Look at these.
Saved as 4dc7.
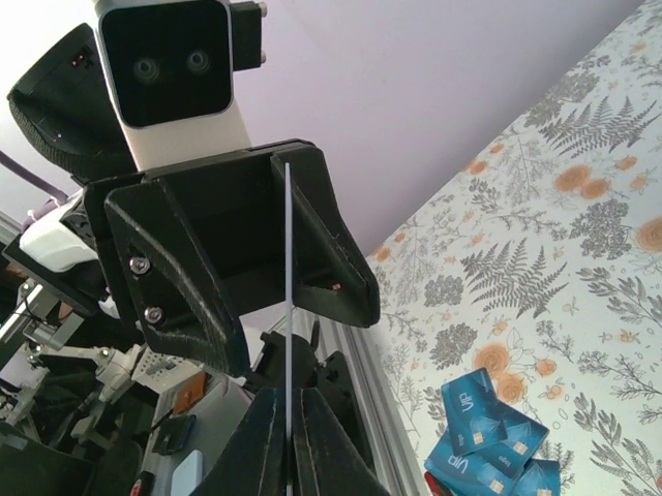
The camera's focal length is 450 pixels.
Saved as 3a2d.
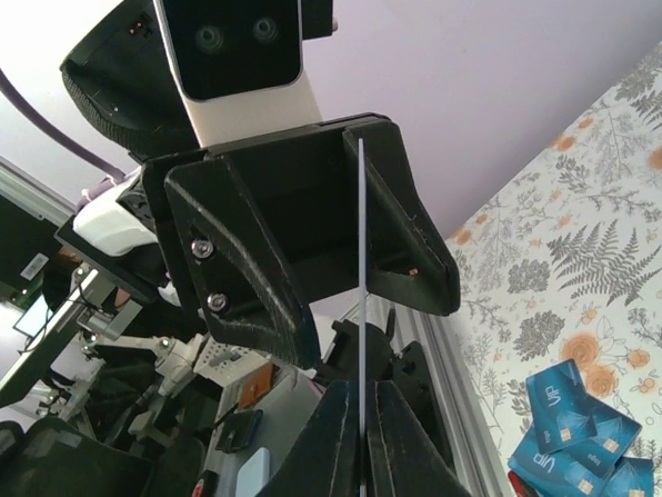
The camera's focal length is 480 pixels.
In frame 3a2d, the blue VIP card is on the right.
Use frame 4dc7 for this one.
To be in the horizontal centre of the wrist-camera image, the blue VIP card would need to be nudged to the left.
